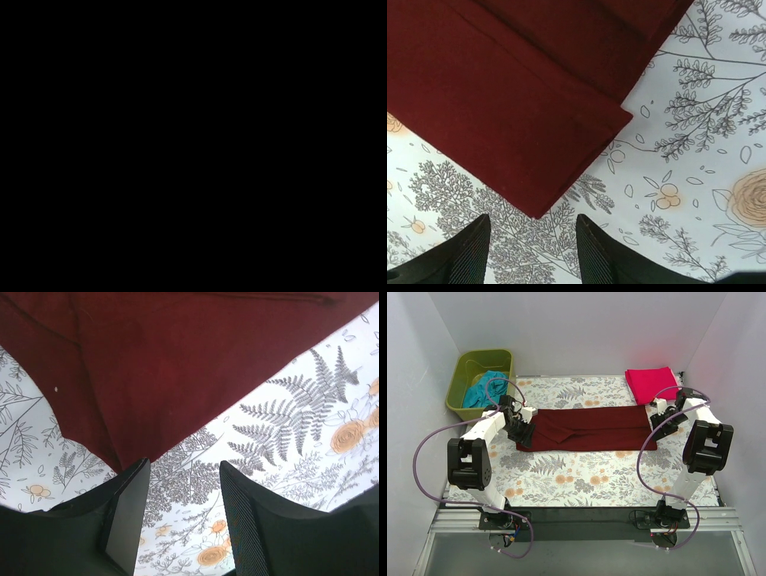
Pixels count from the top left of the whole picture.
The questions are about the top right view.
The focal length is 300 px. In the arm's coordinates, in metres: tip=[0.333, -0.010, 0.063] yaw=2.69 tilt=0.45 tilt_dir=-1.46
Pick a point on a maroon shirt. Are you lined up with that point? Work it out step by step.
Maroon shirt: pixel (489, 94)
Spot straight below the gripper: (551, 180)
Gap right in the picture ≈ -0.037 m
Gap up in the picture ≈ 0.050 m
Picture right, in the arm's axes = (cos(yaw), sin(yaw)) = (cos(2.69), sin(2.69)) = (-0.900, 0.436)
Picture up, in the arm's axes = (-sin(yaw), cos(yaw)) = (-0.436, -0.900)
Move = gap right * picture right + gap up * picture up = -0.037 * (-0.900, 0.436) + 0.050 * (-0.436, -0.900) = (0.011, -0.061) m
New position = tip + move = (0.333, -0.010) + (0.011, -0.061) = (0.344, -0.071) m
Distance to move = sqrt(0.011^2 + (-0.061)^2) = 0.062 m
Lined up (within 0.02 m)? 0.062 >= 0.02, so no
